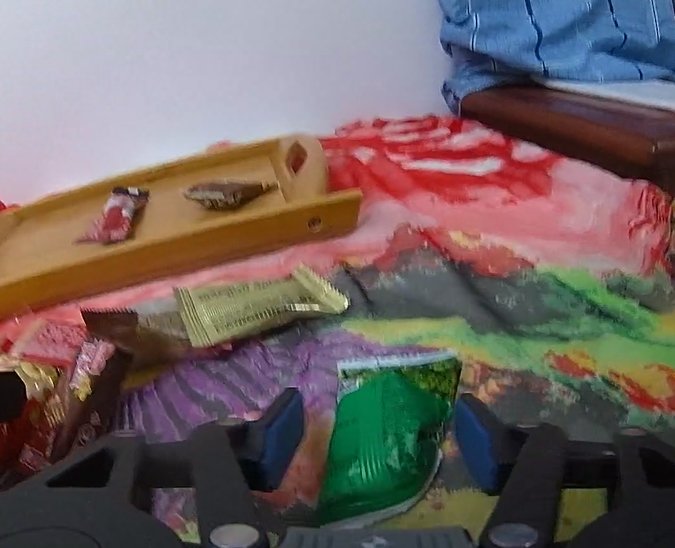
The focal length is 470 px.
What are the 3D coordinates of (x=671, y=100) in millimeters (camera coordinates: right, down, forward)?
(431, -232, 484)

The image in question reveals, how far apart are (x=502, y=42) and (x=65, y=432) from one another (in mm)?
702

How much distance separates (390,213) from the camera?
0.304 metres

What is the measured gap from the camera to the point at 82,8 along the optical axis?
570 mm

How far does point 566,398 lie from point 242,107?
662 millimetres

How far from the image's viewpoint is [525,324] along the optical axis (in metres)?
0.203

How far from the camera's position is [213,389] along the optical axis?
0.196 metres

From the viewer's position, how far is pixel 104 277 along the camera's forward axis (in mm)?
273

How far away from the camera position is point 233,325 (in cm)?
20.8

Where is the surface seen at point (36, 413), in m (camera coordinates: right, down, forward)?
(-0.126, 0.056, 0.164)

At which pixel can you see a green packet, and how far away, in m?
(389, 440), 0.124 m

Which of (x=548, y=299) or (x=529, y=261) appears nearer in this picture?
(x=548, y=299)

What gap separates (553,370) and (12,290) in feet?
1.025

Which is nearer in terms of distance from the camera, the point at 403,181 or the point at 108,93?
the point at 403,181

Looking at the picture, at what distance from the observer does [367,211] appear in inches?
12.32

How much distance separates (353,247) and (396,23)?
572 mm

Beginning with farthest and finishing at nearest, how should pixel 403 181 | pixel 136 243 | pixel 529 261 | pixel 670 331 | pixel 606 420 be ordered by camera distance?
1. pixel 403 181
2. pixel 136 243
3. pixel 529 261
4. pixel 670 331
5. pixel 606 420

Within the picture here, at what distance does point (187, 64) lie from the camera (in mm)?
652
